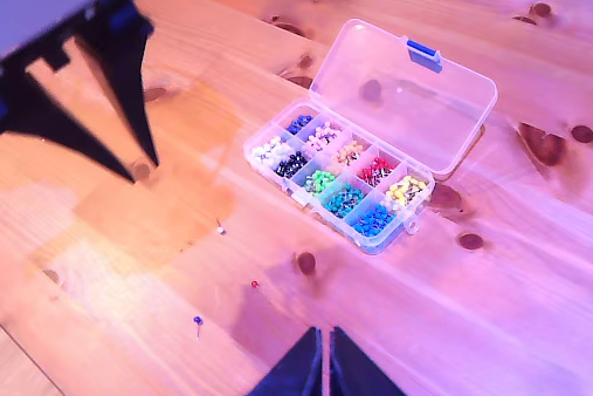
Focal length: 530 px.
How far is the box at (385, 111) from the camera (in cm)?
35.2
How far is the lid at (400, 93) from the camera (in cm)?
38.7
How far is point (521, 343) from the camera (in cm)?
28.4
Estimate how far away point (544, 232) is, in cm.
31.6
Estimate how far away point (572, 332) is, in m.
0.283
